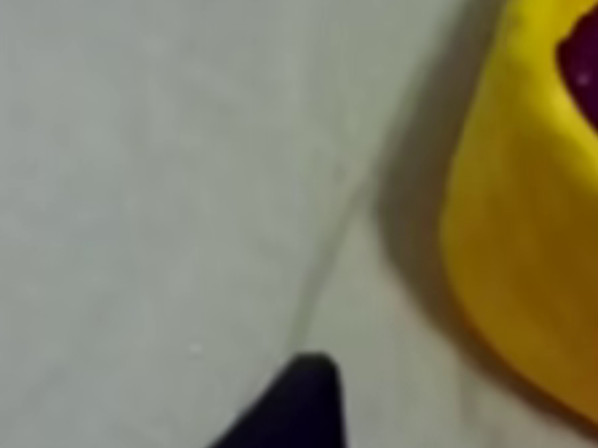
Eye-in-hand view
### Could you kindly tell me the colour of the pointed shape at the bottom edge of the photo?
Black or very dark.

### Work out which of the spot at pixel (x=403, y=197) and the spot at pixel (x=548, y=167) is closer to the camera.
spot at pixel (x=548, y=167)

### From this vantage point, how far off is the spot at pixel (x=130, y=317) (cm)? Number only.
28.0

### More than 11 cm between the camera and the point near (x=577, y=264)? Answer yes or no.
Yes

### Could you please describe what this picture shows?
A blurry close-up shows part of a smooth, rounded yellow object with a dark reddish-purple area at the right edge, resting on a pale greyish surface, with a dark pointed shape at the bottom.

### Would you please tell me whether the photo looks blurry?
Yes, it does.

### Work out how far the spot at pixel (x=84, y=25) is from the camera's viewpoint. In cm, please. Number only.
31.8

